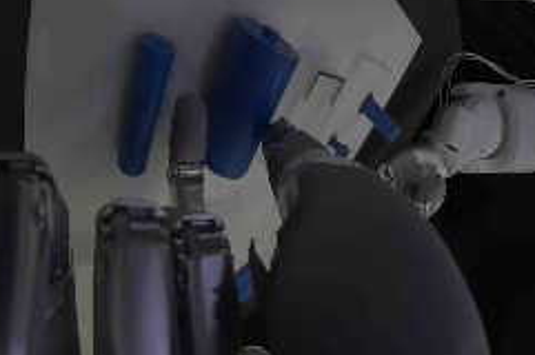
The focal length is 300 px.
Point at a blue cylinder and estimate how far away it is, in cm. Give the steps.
Position in the image: (254, 72)
Edge pixels: (212, 86), (271, 113)
Size in the image = sqrt((271 - 212)**2 + (113 - 86)**2) = 65 px
Real size ~ 2.9 cm
Distance = focal length * real size / size in the image = 300 * 2.9 / 65 = 13.4 cm
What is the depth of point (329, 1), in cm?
16.8
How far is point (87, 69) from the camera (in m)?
0.102
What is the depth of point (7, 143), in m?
0.094
